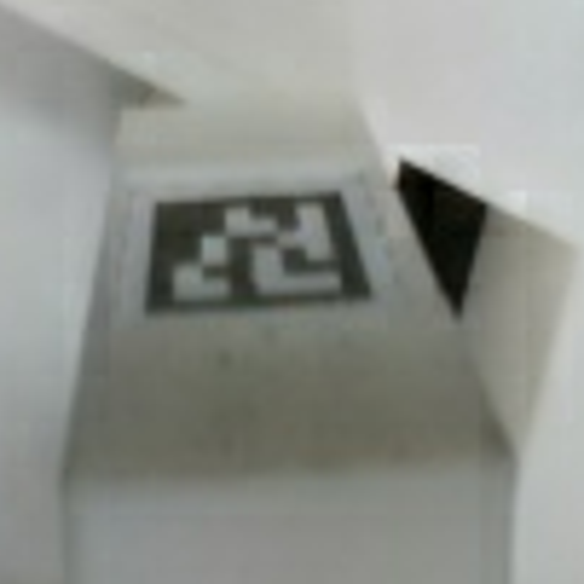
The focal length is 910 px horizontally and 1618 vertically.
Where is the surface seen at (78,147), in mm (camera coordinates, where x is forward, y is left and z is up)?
(141, 33, 13)

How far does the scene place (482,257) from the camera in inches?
5.89

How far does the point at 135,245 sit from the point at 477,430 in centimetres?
3.1

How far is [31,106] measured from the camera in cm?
13.9

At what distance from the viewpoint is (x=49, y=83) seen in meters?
0.138

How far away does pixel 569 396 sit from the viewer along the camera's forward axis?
12.9 centimetres

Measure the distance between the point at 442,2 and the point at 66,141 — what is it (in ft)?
0.195

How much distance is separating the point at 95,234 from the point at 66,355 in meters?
0.013

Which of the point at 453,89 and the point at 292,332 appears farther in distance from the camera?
the point at 453,89

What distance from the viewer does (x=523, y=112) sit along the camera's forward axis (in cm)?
12.0

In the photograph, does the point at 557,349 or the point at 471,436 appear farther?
the point at 557,349

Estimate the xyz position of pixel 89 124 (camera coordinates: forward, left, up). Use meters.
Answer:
(0.140, 0.032, 0.015)

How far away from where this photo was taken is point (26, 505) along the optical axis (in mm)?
152

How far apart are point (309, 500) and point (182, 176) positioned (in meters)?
0.033

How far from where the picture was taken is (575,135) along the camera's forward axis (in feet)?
0.400

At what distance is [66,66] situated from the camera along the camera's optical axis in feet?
0.453

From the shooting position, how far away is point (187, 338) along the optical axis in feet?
0.229

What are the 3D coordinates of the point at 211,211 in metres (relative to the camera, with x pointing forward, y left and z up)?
(0.084, 0.007, 0.004)
